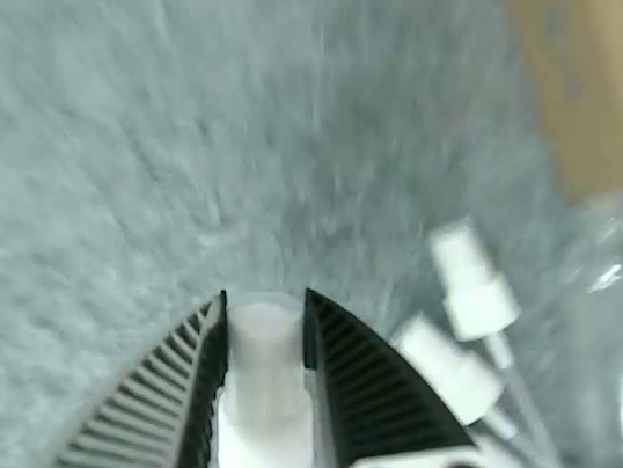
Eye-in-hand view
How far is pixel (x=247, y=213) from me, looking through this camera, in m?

0.207 meters.

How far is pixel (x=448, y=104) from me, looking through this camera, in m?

0.209 meters.

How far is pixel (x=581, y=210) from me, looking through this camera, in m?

0.207 meters.

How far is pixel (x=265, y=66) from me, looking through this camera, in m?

0.209 meters.

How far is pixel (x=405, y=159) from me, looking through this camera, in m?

0.208 meters.

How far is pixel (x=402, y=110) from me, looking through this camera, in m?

0.209 meters.

